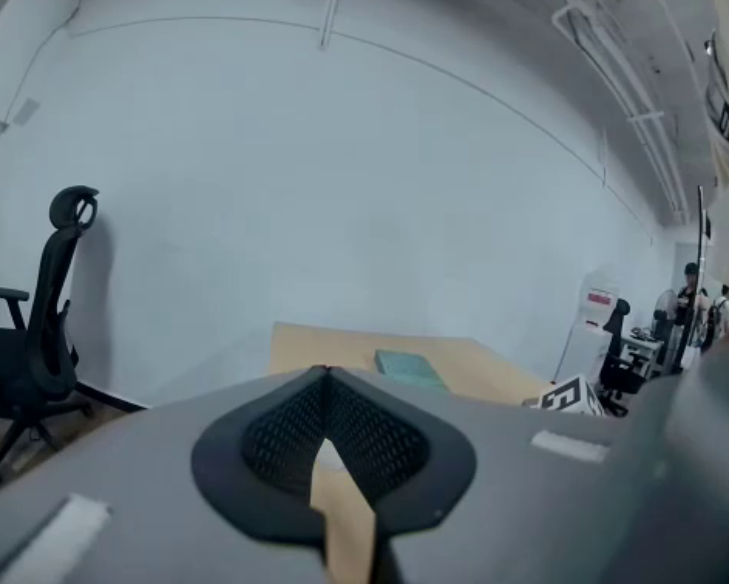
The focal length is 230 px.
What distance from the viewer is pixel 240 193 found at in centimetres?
77.8

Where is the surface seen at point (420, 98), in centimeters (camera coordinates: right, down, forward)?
(30.7, -90.9, 90.0)

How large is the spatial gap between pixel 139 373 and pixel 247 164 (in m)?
1.116

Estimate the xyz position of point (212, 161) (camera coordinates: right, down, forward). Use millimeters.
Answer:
(-591, -511, 708)

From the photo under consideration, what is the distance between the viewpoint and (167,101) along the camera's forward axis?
0.564 m

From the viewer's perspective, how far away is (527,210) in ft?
4.073

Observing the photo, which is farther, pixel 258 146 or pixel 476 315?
pixel 476 315

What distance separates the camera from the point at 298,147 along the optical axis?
0.802 meters

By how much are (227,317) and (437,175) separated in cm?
114.3

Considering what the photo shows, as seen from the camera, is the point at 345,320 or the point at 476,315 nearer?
the point at 345,320

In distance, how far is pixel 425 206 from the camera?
102.7 cm

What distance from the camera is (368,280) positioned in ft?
3.359

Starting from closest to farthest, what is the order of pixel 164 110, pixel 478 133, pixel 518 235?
pixel 164 110
pixel 478 133
pixel 518 235

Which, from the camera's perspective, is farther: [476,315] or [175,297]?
[476,315]

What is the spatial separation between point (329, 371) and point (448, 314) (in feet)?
3.881

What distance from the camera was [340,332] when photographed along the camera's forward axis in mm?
937

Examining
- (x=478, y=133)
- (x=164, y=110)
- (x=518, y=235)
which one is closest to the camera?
(x=164, y=110)

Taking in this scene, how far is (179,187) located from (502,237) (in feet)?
5.222

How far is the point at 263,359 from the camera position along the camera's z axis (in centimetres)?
96.8

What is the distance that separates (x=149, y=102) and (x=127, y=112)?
115 millimetres

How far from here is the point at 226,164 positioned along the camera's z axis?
730 mm

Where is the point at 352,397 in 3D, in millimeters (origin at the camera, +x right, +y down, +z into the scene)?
(-4, 45, 96)

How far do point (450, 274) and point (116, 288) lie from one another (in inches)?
61.89
